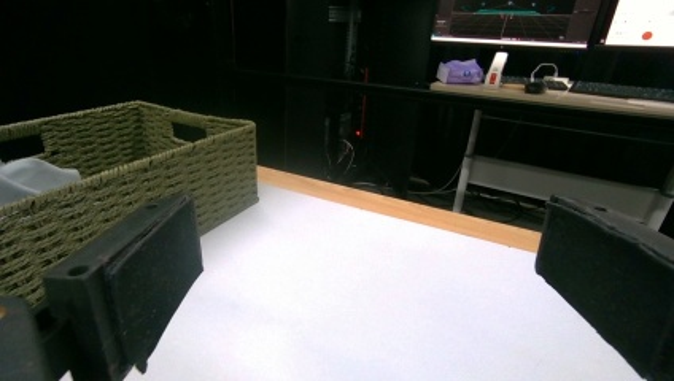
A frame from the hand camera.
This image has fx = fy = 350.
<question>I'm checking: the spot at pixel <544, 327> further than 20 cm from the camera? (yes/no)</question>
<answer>Yes.</answer>
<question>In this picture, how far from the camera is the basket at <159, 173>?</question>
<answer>36.1 cm.</answer>
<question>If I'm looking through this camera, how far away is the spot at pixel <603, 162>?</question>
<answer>139.8 cm.</answer>
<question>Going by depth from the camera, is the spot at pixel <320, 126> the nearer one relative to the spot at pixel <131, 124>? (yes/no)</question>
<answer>No.</answer>
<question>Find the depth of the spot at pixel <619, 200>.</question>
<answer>134.4 cm.</answer>
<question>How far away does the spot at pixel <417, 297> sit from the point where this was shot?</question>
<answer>34.1 cm.</answer>
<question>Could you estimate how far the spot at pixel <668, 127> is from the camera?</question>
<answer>82.5 cm.</answer>
